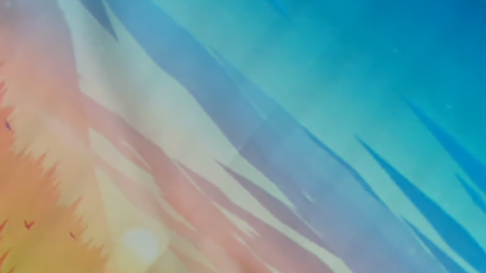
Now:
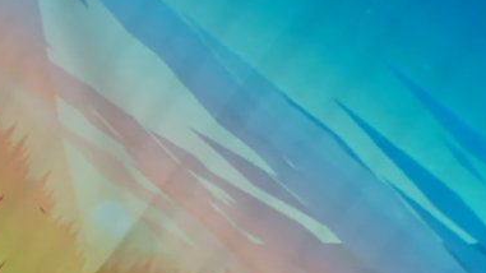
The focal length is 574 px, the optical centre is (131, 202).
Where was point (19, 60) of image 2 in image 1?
[52, 91]
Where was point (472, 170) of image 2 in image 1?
[485, 209]
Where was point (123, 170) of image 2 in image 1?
[149, 200]
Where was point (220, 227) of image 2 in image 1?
[241, 258]
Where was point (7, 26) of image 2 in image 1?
[40, 57]
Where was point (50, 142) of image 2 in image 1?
[79, 171]
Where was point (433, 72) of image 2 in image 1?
[452, 114]
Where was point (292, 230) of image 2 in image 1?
[311, 262]
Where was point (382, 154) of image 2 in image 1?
[400, 192]
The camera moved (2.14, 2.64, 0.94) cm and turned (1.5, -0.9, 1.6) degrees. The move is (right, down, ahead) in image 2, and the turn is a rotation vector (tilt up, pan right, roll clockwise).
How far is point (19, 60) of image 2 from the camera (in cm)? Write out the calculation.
In image 1: (52, 91)
Lens distortion: small
With the camera's turn undone = (52, 91) rotated by (-1.5, 0.9, -1.6) degrees = (59, 109)
Disparity in y = 109 - 60 = 49 px
Pixels from centre = 109 - 202 = -93 px
Depth = (focal length × move down - pixels from centre × move ahead) / disparity = (574 × 2.64 - (-93) × 0.94) / 49 = (1515.36 - (-87.42)) / 49 = 1602.78 / 49 = 32.7 cm
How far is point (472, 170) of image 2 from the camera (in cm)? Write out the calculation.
In image 1: (485, 209)
Lens distortion: small
With the camera's turn undone = (485, 209) rotated by (-1.5, 0.9, -1.6) degrees = (498, 214)
Disparity in y = 214 - 170 = 44 px
Pixels from centre = 214 - 202 = 12 px
Depth = (focal length × move down - pixels from centre × move ahead) / disparity = (574 × 2.64 - 12 × 0.94) / 44 = (1515.36 - 11.28) / 44 = 1504.08 / 44 = 34.2 cm
